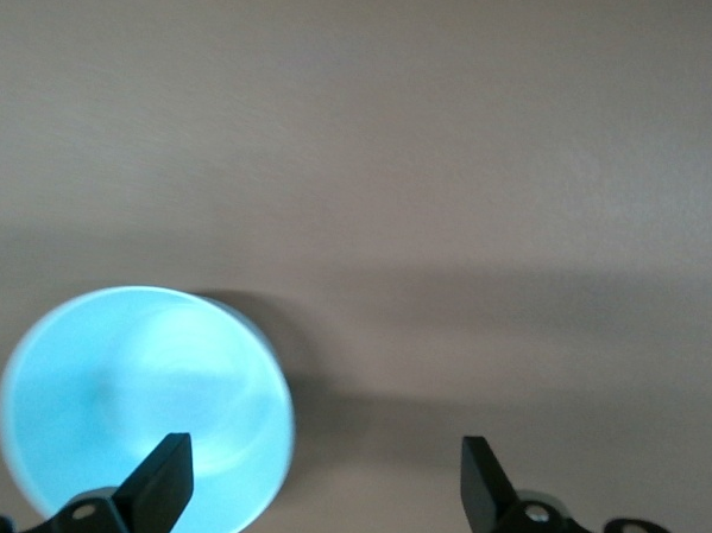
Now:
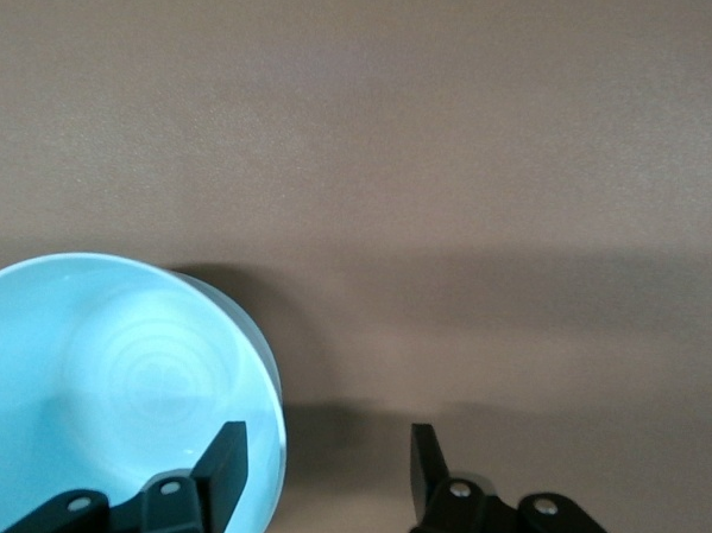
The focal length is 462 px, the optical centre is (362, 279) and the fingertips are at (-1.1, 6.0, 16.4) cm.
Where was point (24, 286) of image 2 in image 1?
[84, 312]
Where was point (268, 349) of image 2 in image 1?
[281, 355]
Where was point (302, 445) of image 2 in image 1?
[311, 425]
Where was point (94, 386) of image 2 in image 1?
[130, 381]
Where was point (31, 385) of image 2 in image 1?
[78, 380]
